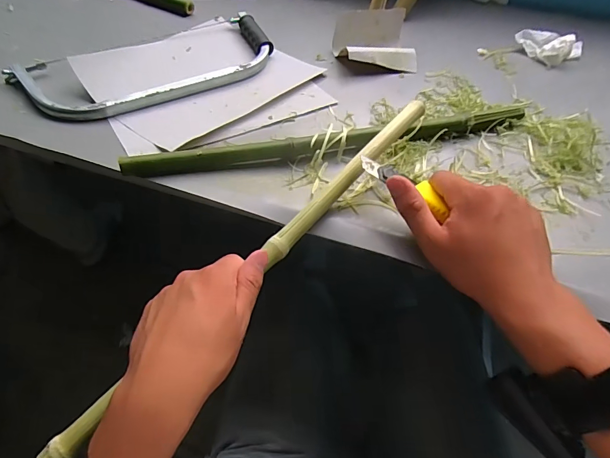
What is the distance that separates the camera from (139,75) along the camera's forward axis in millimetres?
506

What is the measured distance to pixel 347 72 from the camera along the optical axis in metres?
0.57

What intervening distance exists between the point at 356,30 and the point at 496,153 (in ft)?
0.91

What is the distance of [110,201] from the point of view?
1146 mm

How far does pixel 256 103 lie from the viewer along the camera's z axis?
491 millimetres

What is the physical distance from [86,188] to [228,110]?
778mm

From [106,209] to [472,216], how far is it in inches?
43.63

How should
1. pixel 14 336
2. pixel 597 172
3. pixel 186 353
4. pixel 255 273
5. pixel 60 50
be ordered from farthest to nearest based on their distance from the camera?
pixel 14 336 > pixel 60 50 > pixel 597 172 > pixel 255 273 > pixel 186 353

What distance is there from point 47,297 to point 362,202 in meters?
1.08

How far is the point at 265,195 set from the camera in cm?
38.3

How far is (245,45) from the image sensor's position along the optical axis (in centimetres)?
59.4

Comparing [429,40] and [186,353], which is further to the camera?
[429,40]

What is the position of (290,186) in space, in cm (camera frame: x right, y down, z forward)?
(-1.7, -4.3, 39.6)

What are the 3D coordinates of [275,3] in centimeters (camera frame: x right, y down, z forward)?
(-5.9, -41.3, 70.5)

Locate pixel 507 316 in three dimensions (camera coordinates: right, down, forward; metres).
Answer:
(0.143, 0.063, 0.305)

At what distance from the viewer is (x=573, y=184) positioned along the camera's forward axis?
0.46m

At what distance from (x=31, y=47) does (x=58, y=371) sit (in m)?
0.96

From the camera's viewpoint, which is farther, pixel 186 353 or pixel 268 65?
pixel 268 65

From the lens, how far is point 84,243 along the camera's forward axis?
1086 mm

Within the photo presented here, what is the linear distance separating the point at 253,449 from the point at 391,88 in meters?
0.50

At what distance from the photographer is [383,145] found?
0.39m

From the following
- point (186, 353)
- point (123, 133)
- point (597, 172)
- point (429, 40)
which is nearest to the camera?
point (186, 353)

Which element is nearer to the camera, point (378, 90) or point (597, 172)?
point (597, 172)
